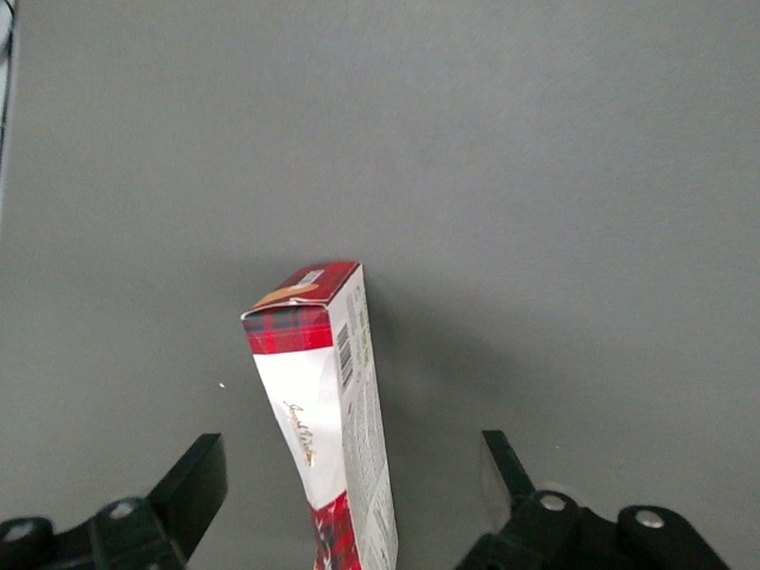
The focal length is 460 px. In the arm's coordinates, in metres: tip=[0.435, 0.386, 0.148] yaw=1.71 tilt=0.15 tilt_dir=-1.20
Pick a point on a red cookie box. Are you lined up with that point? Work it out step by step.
Red cookie box: at (327, 404)
Where the gripper would land: (395, 324)
Offset right in the picture: about -0.022 m
Offset up in the picture: about -0.012 m
Picture right, in the arm's axes = (cos(yaw), sin(yaw)) = (cos(1.71), sin(1.71)) = (-0.139, 0.990)
Picture up, in the arm's axes = (-sin(yaw), cos(yaw)) = (-0.990, -0.139)
Move = offset right * picture right + offset up * picture up = -0.022 * (-0.139, 0.990) + (-0.012) * (-0.990, -0.139) = (0.015, -0.020) m
Target = tip + move = (0.435, 0.386) + (0.015, -0.020) = (0.450, 0.366) m
Distance to move = sqrt(0.015^2 + (-0.020)^2) = 0.025 m
Lined up (within 0.02 m)? 0.025 >= 0.02, so no
